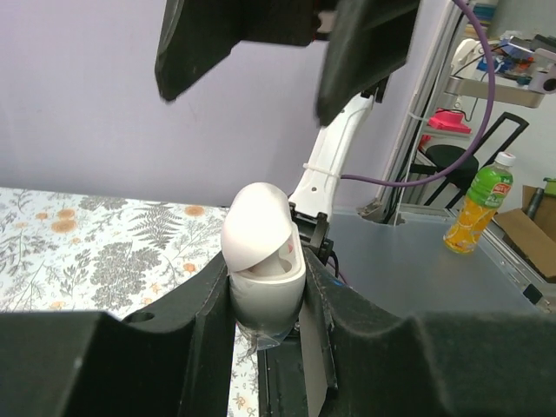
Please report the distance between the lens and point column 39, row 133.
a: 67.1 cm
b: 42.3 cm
a

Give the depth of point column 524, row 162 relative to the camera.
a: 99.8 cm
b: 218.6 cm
b

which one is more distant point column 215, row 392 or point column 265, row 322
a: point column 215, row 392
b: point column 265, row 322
b

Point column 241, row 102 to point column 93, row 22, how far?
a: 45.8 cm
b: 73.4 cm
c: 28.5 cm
c

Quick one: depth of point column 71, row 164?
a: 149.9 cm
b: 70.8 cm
b

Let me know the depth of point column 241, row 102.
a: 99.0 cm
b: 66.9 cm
b

